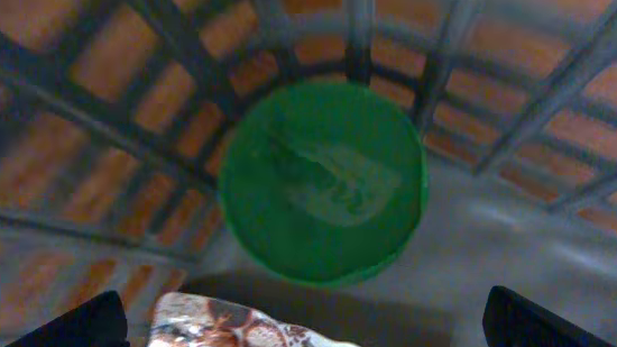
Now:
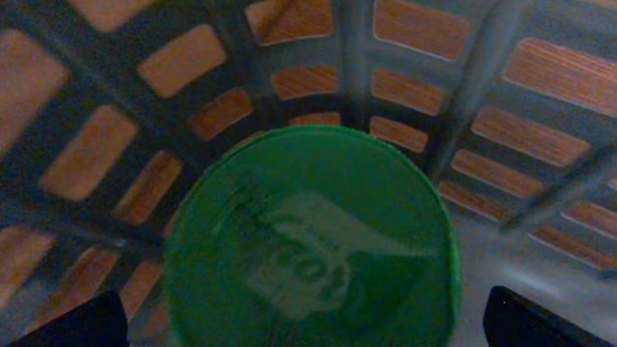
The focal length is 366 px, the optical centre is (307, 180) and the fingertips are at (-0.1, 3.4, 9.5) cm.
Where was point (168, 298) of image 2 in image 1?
[227, 202]
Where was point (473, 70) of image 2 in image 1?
[449, 35]
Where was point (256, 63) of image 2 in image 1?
[282, 29]
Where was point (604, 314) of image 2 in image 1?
[550, 239]
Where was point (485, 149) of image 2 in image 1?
[458, 104]
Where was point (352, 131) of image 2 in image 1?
[357, 85]
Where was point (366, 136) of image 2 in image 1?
[367, 92]
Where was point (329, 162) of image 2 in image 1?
[340, 107]
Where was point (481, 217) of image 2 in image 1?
[459, 164]
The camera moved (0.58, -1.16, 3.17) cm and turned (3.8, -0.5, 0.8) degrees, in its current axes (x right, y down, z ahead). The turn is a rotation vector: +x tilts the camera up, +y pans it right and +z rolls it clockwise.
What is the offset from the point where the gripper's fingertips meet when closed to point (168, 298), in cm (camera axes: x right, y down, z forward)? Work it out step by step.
In image 1: (227, 202)
Lens distortion: small
With the camera's turn undone = (227, 202) rotated by (-3.8, 0.5, -0.8) degrees = (230, 228)
Disparity in y = 228 - 298 = -70 px
Pixels from centre = 228 - 180 = 48 px
Depth = (focal length * move down - pixels from centre * move ahead) / disparity = (366 * (-1.16) - 48 * 3.17) / (-70) = (-424.56 - 152.16) / (-70) = -576.72 / (-70) = 8.2 cm
Right of the camera = (x - centre x) * depth / focal length = (168 - 307) * 8.2 / 366 = -3.1 cm
Down from the camera = (y - centre y) * depth / focal length = (298 - 180) * 8.2 / 366 = 2.6 cm
From the fingertips = (right, down, depth) - fingertips = (-3.1, 2.6, 8.2) - (-0.1, 3.4, 9.5) = (-3.0, -0.8, -1.3) cm
Between the fingers? maybe
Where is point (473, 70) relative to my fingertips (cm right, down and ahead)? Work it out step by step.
In image 1: (449, 35)
Lens distortion: small
With the camera's turn undone = (449, 35) rotated by (-3.8, 0.5, -0.8) degrees = (447, 60)
Disparity in x = 447 - 473 = -26 px
Pixels from centre = 447 - 307 = 140 px
Depth = (focal length * move right - pixels from centre * move ahead) / disparity = (366 * 0.58 - 140 * 3.17) / (-26) = (212.28 - 443.8) / (-26) = -231.52 / (-26) = 8.9 cm
Right of the camera = (x - centre x) * depth / focal length = (473 - 307) * 8.9 / 366 = 4.0 cm
Down from the camera = (y - centre y) * depth / focal length = (70 - 180) * 8.9 / 366 = -2.7 cm
From the fingertips = (right, down, depth) - fingertips = (4.0, -2.7, 8.9) - (-0.1, 3.4, 9.5) = (4.1, -6.1, -0.6) cm
Between the fingers? no
